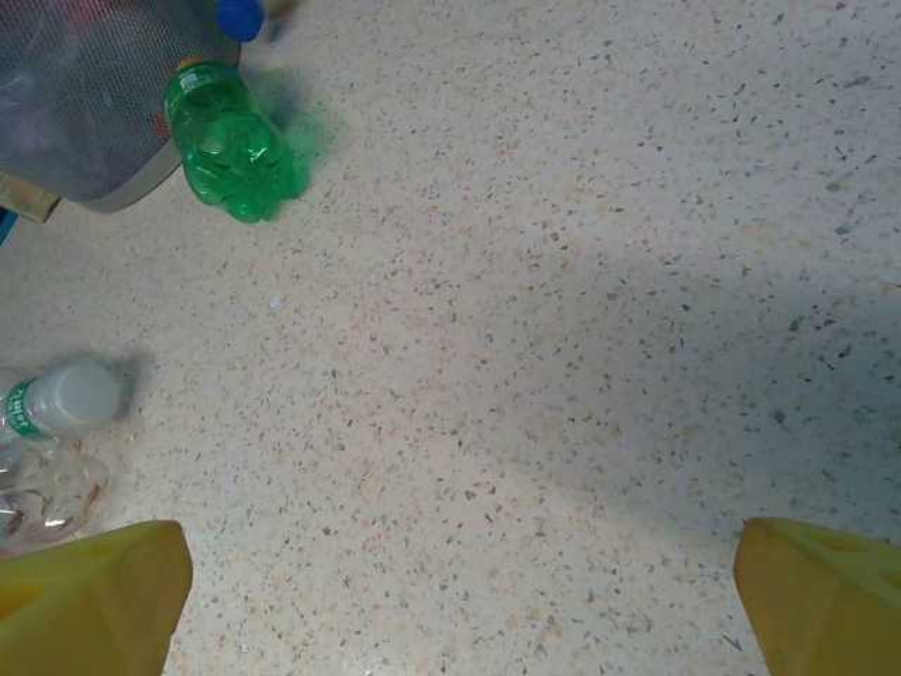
**Question:** If a spotlight sweeping sideways lit the green bottle @ (242,172) first and then the cap @ (79,393), which way was it moving, right or left?
**Answer:** left

**Question:** To make space for a caption beside the cap @ (79,393), away from the green bottle @ (242,172), should the image be padded on the left or right edge?
**Answer:** left

